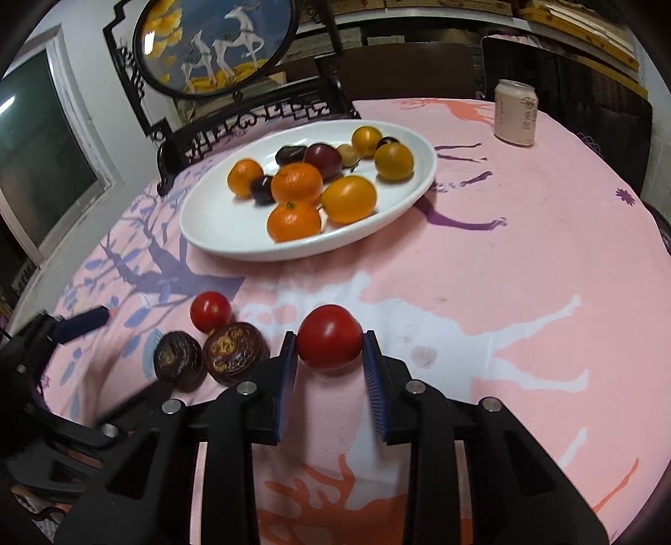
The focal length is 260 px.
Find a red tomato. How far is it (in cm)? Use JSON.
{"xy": [330, 338], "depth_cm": 11.2}
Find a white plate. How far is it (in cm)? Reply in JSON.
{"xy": [403, 201], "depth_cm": 15.5}
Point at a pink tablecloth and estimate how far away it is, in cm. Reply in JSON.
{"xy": [524, 260], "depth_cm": 14.3}
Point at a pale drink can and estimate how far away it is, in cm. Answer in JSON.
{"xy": [515, 112], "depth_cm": 22.2}
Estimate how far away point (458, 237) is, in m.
0.172
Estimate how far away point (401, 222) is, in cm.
19.4
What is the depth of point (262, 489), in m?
0.092
